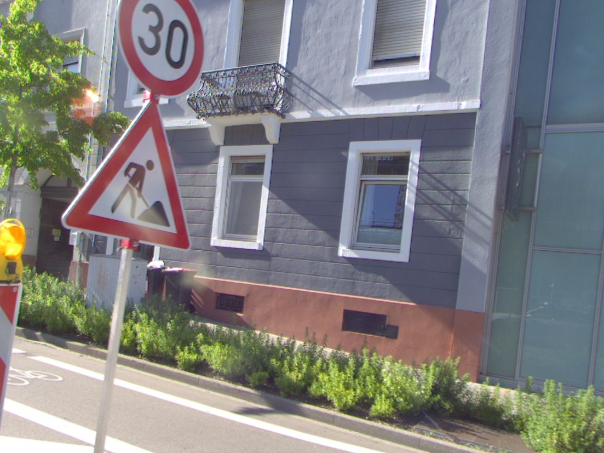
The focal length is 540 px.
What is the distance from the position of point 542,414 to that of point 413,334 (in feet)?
14.4

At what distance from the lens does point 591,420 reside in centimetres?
591

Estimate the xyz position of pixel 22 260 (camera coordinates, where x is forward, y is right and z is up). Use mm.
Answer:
(16540, -8889, -1017)

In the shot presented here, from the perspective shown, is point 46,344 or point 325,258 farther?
point 325,258

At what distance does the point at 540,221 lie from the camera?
10039 millimetres

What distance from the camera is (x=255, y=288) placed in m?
12.2

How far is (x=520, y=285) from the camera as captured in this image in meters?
10.1

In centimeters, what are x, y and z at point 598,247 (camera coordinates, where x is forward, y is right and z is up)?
(961, 501, -36)

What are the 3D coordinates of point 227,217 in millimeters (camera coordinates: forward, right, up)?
(13215, -1837, 209)

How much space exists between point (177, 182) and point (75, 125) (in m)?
9.05

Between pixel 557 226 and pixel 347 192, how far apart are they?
394 cm

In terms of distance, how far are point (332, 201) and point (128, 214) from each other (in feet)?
30.1

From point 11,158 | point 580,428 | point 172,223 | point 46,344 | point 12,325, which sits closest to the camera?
point 172,223

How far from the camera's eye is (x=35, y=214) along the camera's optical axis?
55.7 ft

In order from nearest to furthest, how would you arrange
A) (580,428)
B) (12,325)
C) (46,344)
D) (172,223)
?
(172,223), (12,325), (580,428), (46,344)

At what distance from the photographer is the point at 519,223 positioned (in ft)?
33.4

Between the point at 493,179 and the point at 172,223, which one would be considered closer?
the point at 172,223

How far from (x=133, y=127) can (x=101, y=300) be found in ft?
24.3

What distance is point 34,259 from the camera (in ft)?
55.3

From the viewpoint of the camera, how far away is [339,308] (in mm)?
11287

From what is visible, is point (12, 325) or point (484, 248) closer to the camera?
point (12, 325)

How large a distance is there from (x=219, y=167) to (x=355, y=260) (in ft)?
13.7

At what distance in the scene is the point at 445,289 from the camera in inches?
410
